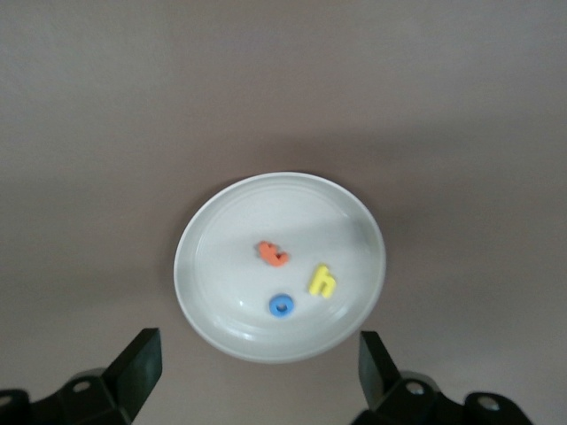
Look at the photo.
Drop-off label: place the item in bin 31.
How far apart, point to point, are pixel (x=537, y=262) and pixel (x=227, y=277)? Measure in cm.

around 34cm

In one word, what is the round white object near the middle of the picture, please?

Plate

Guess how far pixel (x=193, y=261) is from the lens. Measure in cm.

around 32cm

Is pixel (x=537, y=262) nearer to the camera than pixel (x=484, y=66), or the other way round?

pixel (x=484, y=66)

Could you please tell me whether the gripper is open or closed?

It is open.

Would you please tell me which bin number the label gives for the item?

The label says the item should go in bin 31.

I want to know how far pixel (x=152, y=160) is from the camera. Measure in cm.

around 30cm

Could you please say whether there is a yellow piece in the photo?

Yes, there is.

